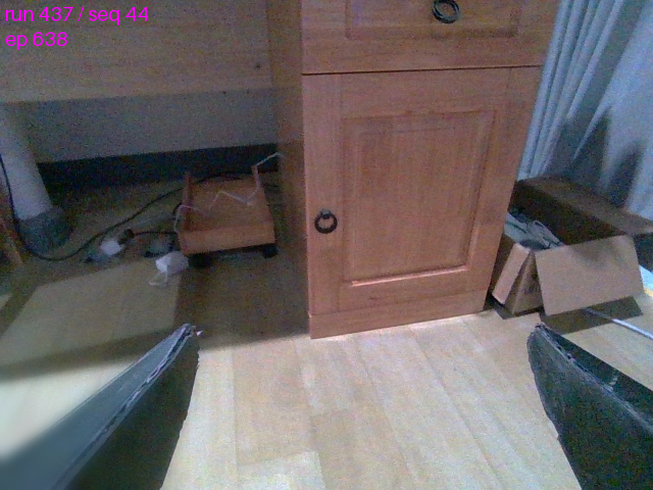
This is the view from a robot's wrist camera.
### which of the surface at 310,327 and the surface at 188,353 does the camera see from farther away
The surface at 310,327.

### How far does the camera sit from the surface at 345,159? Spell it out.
Twenty-seven inches.

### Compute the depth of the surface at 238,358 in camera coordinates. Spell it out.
Thirty-three inches.

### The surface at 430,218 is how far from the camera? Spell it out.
Thirty-one inches.

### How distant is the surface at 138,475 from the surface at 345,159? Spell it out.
Twenty-six inches.

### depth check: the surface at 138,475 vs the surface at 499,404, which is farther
The surface at 499,404.

